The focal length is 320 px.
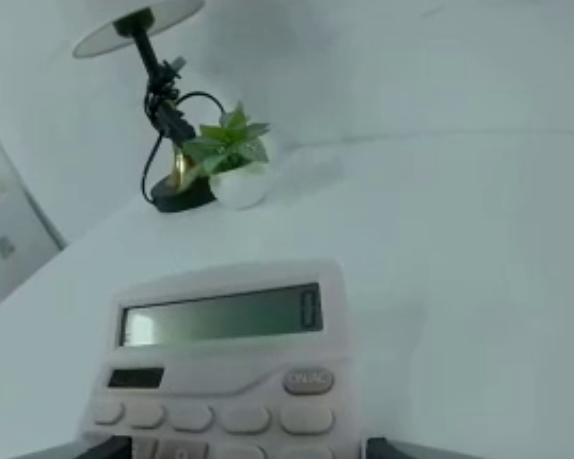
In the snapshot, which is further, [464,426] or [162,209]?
[162,209]

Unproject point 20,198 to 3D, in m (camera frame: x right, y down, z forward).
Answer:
(-0.841, -0.126, 0.837)

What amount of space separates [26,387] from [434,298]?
0.313 m

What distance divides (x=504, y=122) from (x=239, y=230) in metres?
0.327

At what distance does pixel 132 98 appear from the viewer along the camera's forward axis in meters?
0.526

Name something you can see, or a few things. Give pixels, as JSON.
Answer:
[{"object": "calculator", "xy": [228, 457]}]

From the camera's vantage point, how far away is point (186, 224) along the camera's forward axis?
13.76 inches

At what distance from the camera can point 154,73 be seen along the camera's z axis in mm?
338

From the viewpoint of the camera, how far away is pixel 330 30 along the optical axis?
367 mm

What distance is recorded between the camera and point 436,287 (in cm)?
18.1

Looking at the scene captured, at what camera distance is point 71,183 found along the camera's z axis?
0.736 metres

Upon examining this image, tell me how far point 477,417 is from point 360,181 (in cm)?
24.2

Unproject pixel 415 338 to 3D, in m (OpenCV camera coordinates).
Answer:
(0.068, 0.055, 0.156)

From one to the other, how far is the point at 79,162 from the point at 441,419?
0.827 meters

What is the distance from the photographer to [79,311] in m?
0.266

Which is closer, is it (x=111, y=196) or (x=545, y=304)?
(x=545, y=304)

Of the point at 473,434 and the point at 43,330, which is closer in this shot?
the point at 473,434

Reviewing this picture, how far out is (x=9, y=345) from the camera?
25.1 cm
